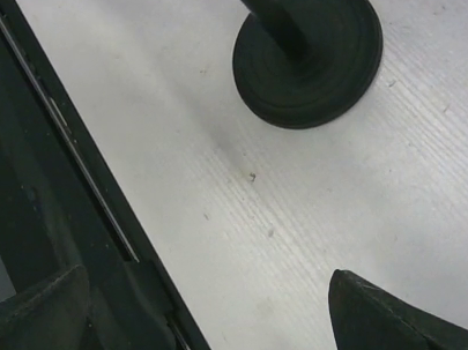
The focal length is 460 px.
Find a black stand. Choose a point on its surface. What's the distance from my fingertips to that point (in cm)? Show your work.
Where the fingertips would meet: at (207, 281), depth ≈ 14.9 cm
Black stand: at (309, 43), depth ≈ 32.0 cm
Forward = object depth - fingertip depth = 32.0 - 14.9 = 17.1 cm
Right of the fingertips ≈ 6.9 cm
Down from the fingertips ≈ -14.6 cm
Total distance = √(forward² + right² + down²) = √(17.1² + 6.9² + (-14.6)²) = 23.5 cm
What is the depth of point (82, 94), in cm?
44.3
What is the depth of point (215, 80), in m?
0.371
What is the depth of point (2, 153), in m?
0.492
